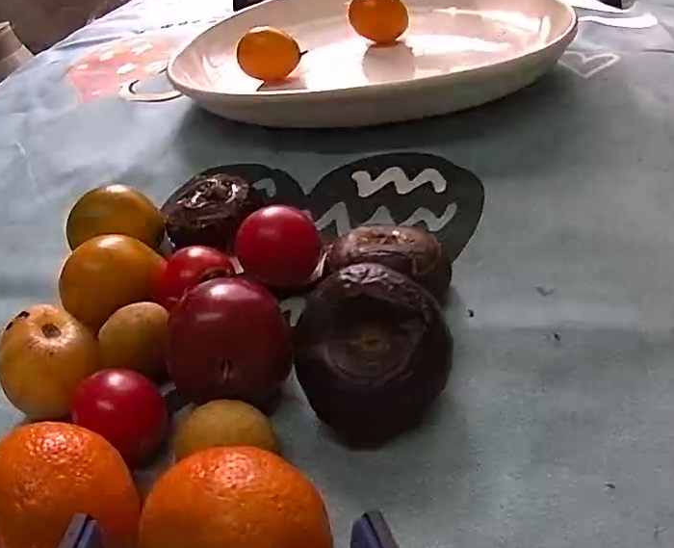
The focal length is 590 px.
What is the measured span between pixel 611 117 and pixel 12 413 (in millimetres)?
303

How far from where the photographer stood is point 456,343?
0.600ft

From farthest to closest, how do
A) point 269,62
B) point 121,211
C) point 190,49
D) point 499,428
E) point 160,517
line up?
point 190,49 → point 269,62 → point 121,211 → point 499,428 → point 160,517

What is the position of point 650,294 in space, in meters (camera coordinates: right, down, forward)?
(0.106, 0.002, 0.180)

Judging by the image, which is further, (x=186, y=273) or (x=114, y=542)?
(x=186, y=273)

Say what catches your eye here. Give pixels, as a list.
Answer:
- plate [479,67]

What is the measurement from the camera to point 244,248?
208 millimetres

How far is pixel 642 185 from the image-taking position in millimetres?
224

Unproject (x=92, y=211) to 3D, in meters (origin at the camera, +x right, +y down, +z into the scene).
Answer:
(-0.098, -0.028, 0.228)

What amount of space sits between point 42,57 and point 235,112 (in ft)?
1.380

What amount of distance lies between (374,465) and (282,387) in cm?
4.1

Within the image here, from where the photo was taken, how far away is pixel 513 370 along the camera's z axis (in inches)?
6.71

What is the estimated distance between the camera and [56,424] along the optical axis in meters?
0.135

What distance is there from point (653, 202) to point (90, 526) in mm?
225

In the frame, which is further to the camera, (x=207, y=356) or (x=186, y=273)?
(x=186, y=273)

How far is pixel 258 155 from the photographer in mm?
296

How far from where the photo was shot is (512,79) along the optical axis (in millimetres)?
265

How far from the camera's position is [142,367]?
179 mm
